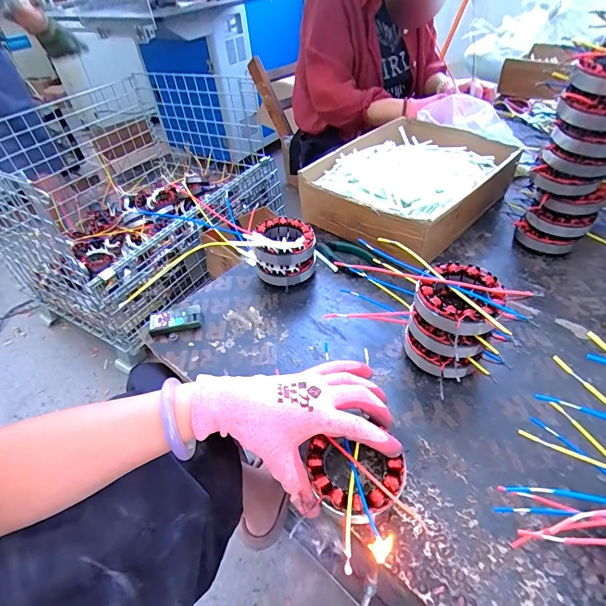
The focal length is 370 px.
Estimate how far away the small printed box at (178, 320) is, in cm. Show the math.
Opposite edges: (148, 327), (202, 316)
Physical span ≈ 7.4 cm
Span in pixels = √((202 − 148)² + (327 − 316)²) = 55 px
Distance from the camera = focal length × physical span ÷ span in pixels = 370 × 7.4 ÷ 55 = 49.8 cm
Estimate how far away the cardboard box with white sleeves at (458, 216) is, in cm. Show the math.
Opposite edges: (297, 176), (514, 175)
Physical span ≈ 36.9 cm
Span in pixels = √((514 − 297)² + (176 − 175)²) = 217 px
Distance from the camera = focal length × physical span ÷ span in pixels = 370 × 36.9 ÷ 217 = 62.9 cm
